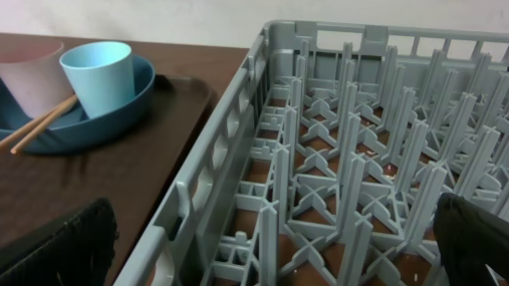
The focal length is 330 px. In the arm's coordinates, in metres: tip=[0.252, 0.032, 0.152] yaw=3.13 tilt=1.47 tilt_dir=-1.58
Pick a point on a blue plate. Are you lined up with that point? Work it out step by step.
Blue plate: at (76, 131)
Going straight down, the gripper lands: below the picture
Error right in the picture ~ -0.198 m
Error up in the picture ~ 0.209 m
Picture right, in the arm's axes = (cos(yaw), sin(yaw)) = (cos(3.13), sin(3.13)) = (-1.000, 0.012)
Picture up, in the arm's axes = (-sin(yaw), cos(yaw)) = (-0.012, -1.000)
Move = error right * picture right + error up * picture up = -0.198 * (-1.000, 0.012) + 0.209 * (-0.012, -1.000) = (0.195, -0.211) m
New position = tip + move = (0.252, 0.032) + (0.195, -0.211) = (0.447, -0.179) m
Distance to move = sqrt(0.195**2 + (-0.211)**2) = 0.287 m
Lined up (within 0.02 m)? 0.287 >= 0.02, so no
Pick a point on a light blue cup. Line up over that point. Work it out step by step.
Light blue cup: at (94, 56)
Going straight down, the gripper lands: below the picture
Error right in the picture ~ -0.215 m
Error up in the picture ~ 0.310 m
Picture right, in the arm's axes = (cos(yaw), sin(yaw)) = (cos(3.13), sin(3.13)) = (-1.000, 0.012)
Picture up, in the arm's axes = (-sin(yaw), cos(yaw)) = (-0.012, -1.000)
Move = error right * picture right + error up * picture up = -0.215 * (-1.000, 0.012) + 0.310 * (-0.012, -1.000) = (0.211, -0.313) m
New position = tip + move = (0.252, 0.032) + (0.211, -0.313) = (0.463, -0.281) m
Distance to move = sqrt(0.211**2 + (-0.313)**2) = 0.377 m
Already lined up (within 0.02 m)? 0.377 >= 0.02, so no
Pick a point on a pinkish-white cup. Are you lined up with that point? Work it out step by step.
Pinkish-white cup: at (27, 66)
Going straight down, the gripper lands: below the picture
Error right in the picture ~ -0.269 m
Error up in the picture ~ 0.267 m
Picture right, in the arm's axes = (cos(yaw), sin(yaw)) = (cos(3.13), sin(3.13)) = (-1.000, 0.012)
Picture up, in the arm's axes = (-sin(yaw), cos(yaw)) = (-0.012, -1.000)
Move = error right * picture right + error up * picture up = -0.269 * (-1.000, 0.012) + 0.267 * (-0.012, -1.000) = (0.266, -0.270) m
New position = tip + move = (0.252, 0.032) + (0.266, -0.270) = (0.518, -0.238) m
Distance to move = sqrt(0.266**2 + (-0.270)**2) = 0.379 m
Lined up (within 0.02 m)? 0.379 >= 0.02, so no
